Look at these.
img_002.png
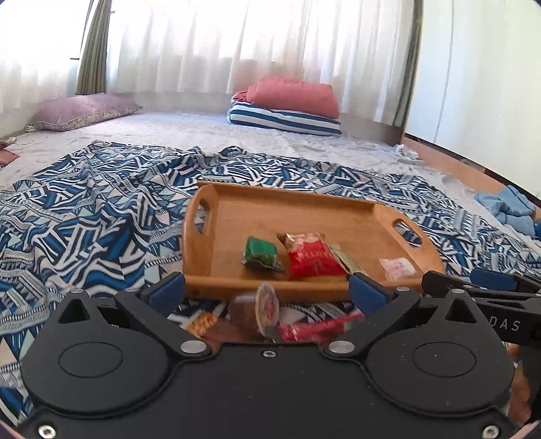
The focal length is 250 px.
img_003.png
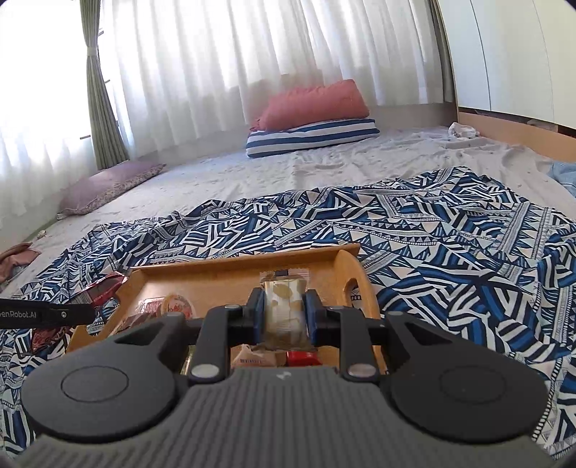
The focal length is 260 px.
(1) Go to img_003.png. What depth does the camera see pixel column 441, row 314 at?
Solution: 24.7 cm.
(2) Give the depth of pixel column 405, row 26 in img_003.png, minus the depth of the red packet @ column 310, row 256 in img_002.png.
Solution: 92.4 cm.
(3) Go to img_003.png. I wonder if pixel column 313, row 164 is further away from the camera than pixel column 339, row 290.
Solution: Yes.
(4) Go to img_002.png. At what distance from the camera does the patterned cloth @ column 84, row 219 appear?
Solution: 30.2 cm.
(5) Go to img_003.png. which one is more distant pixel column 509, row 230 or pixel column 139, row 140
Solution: Pixel column 139, row 140.
